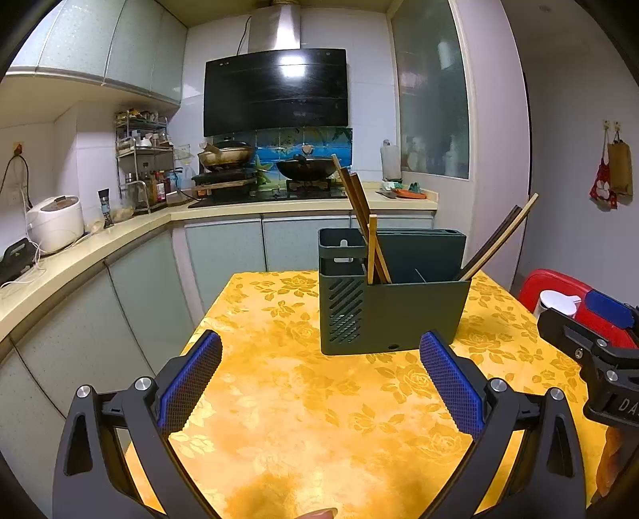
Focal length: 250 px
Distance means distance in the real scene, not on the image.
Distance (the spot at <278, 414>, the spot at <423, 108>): 130.5 centimetres
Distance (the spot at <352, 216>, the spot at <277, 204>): 30.5 centimetres
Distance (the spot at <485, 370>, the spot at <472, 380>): 29.1 centimetres
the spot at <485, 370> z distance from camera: 26.8 centimetres
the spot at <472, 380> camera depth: 6.8 centimetres
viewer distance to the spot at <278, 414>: 23.9 centimetres
